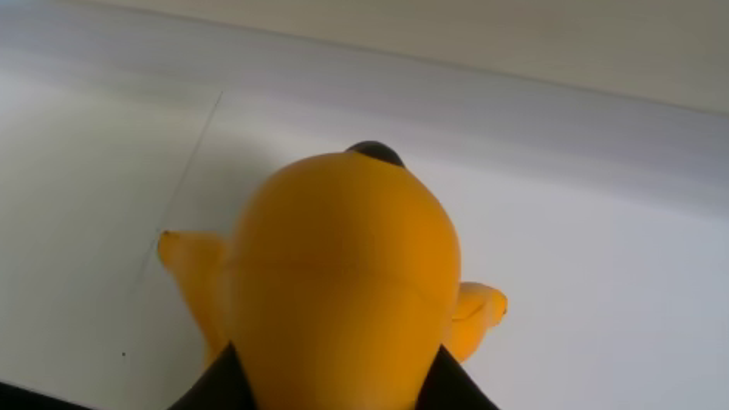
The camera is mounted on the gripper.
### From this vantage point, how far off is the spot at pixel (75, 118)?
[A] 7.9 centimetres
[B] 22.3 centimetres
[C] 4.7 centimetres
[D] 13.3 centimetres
B

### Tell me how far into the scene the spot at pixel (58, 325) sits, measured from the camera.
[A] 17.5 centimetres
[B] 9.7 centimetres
A

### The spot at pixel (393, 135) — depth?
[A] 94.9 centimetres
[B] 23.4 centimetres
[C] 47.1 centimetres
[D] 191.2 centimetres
B

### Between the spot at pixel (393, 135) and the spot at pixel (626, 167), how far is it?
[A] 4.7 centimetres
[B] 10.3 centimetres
B

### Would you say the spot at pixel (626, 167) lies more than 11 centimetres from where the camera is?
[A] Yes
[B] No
A

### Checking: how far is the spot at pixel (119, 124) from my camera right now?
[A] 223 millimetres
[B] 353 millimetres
A

